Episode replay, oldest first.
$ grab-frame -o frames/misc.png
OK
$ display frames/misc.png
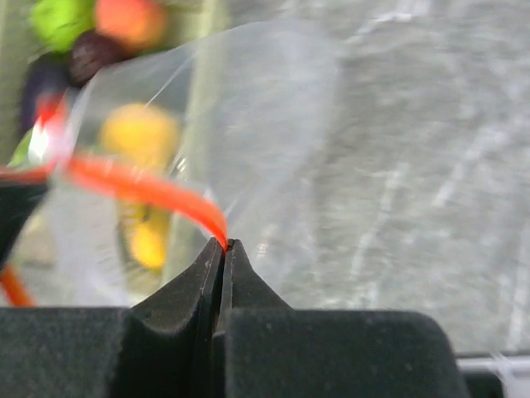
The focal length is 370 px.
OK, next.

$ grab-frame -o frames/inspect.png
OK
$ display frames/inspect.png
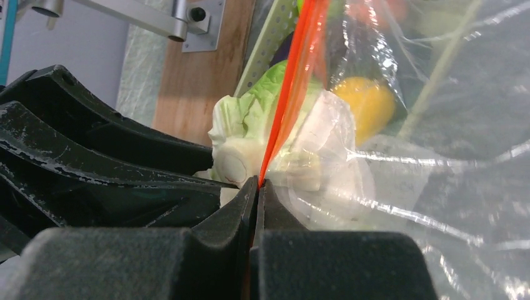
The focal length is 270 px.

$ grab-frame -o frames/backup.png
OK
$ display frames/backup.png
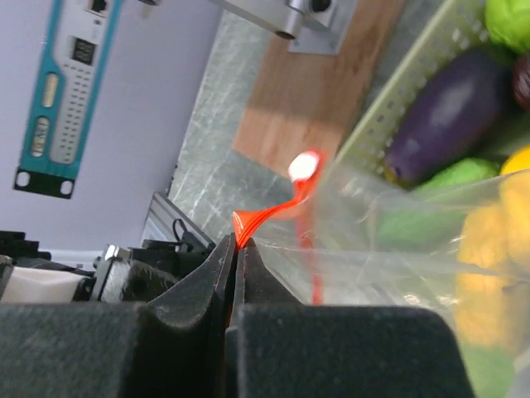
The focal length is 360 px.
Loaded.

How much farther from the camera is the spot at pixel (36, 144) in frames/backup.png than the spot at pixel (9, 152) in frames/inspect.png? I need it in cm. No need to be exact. 16
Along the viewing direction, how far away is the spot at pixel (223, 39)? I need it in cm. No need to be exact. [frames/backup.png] 72
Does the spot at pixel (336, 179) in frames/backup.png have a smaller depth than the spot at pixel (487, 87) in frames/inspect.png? no
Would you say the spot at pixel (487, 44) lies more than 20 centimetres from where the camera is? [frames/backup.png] yes
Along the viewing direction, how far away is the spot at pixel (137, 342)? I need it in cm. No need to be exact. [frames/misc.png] 4
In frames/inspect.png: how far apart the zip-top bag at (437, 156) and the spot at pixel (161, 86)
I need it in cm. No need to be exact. 53
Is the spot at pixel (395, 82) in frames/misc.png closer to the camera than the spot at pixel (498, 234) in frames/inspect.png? no
